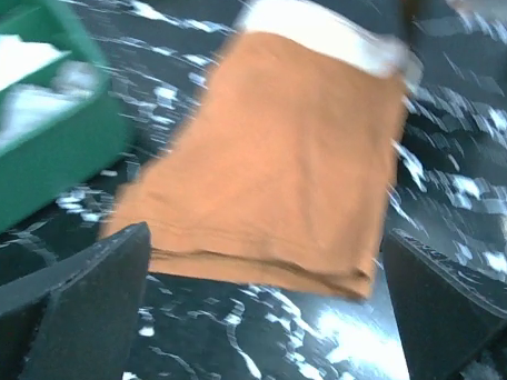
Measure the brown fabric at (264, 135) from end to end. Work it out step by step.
True span ≈ 19.2 cm
Edges: (232, 280), (286, 39)
Span in pixels = √((286 - 232)² + (280 - 39)²) = 247 px
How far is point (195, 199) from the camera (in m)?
0.303
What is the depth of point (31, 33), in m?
0.333
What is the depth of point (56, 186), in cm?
31.1
